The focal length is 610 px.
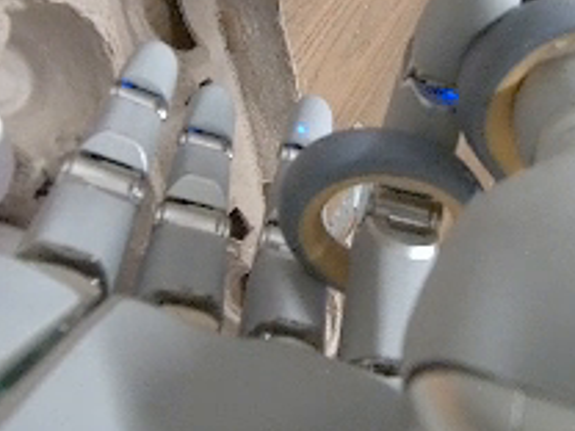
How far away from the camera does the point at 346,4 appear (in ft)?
1.46

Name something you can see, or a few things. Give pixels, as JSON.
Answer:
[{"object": "tape roll", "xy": [526, 40]}, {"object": "scissors", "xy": [371, 200]}]

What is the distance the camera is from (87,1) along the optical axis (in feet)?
0.75

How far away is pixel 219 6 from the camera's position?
0.33 m

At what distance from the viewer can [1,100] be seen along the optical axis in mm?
242
